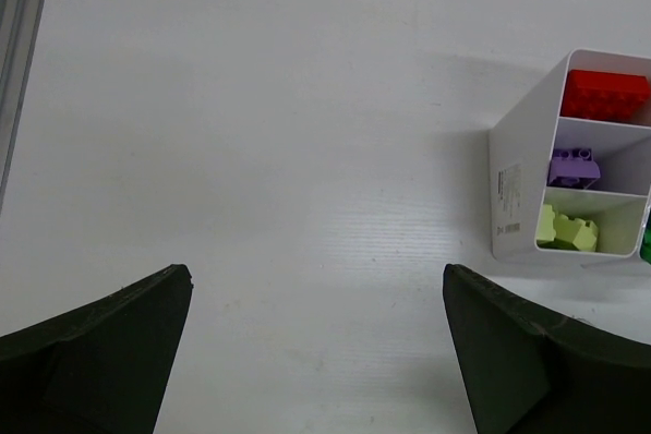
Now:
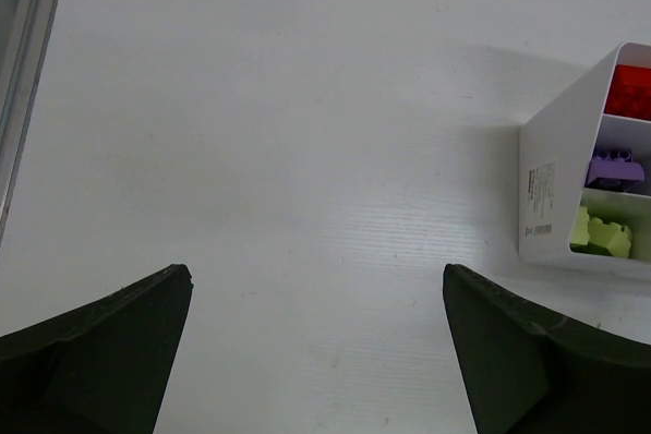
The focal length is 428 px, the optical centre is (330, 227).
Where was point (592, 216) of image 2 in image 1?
[559, 213]
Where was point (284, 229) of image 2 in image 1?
[265, 239]
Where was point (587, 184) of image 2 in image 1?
[549, 183]
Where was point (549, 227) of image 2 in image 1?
[517, 225]
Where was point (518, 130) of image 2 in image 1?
[487, 134]
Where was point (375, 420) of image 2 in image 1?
[361, 419]
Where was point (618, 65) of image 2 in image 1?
[572, 70]
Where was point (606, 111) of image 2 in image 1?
[563, 114]
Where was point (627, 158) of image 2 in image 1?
[587, 157]
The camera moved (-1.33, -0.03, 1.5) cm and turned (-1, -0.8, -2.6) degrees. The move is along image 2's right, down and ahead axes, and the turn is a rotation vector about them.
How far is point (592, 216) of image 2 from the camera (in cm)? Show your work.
Match in image 1: (559, 213)
Lens distortion: small
With the camera's turn undone = (559, 213) rotated by (1, 0.8, 2.6) degrees = (567, 216)
Parallax in x = 567 − 592 = -25 px
Pixels from centre = 567 − 330 = 237 px
Depth = (focal length × move right − pixels from centre × move ahead) ÷ parallax = (428 × (-1.33) − 237 × 1.5) ÷ (-25) = (-569.24 − 355.5) ÷ (-25) = -924.74 ÷ (-25) = 37.0 cm
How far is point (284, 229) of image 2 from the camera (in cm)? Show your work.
Match in image 1: (265, 239)
Lens distortion: small
With the camera's turn undone = (265, 239) rotated by (1, 0.8, 2.6) degrees = (271, 229)
Parallax in x = 271 − 284 = -13 px
Pixels from centre = 271 − 330 = -59 px
Depth = (focal length × move right − pixels from centre × move ahead) ÷ parallax = (428 × (-1.33) − (-59) × 1.5) ÷ (-13) = (-569.24 − (-88.5)) ÷ (-13) = -480.74 ÷ (-13) = 37.0 cm
